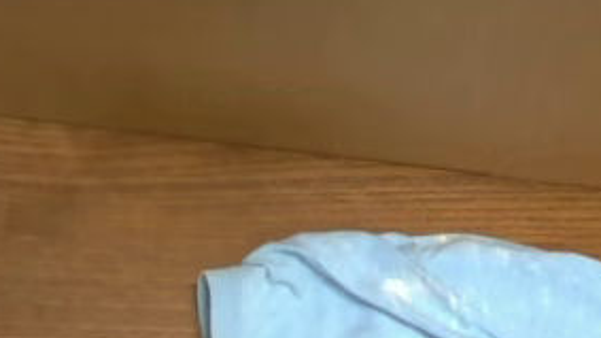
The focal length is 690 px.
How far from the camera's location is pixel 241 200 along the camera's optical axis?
477 millimetres

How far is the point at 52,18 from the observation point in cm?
39.9

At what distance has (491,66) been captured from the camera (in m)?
0.40

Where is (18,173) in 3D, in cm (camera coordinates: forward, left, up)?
(46.8, 16.8, -0.4)

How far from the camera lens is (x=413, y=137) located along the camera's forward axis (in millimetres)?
475

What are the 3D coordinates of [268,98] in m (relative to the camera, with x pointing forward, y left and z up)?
(0.449, 0.017, 0.043)

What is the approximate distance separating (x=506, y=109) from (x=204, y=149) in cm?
20.6

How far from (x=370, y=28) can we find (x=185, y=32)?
0.10 m

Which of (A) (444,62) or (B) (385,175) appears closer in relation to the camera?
(A) (444,62)

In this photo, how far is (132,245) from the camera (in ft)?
1.48

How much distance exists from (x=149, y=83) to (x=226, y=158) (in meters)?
0.08

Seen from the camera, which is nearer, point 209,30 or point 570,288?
point 209,30

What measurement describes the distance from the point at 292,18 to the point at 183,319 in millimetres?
187

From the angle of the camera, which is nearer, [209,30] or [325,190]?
[209,30]

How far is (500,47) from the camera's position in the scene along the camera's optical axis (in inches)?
15.30

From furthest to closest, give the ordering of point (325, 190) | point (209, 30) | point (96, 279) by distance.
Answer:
1. point (325, 190)
2. point (96, 279)
3. point (209, 30)

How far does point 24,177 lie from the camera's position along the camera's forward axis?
0.47m

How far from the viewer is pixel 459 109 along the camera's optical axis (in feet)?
1.45

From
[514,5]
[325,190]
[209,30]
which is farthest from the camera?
[325,190]

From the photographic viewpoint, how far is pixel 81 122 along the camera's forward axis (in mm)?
487

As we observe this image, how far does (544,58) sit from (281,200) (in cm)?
19.8

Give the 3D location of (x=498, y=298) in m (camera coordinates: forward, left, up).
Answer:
(0.452, -0.134, -0.088)

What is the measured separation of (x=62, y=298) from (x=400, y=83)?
0.23 meters
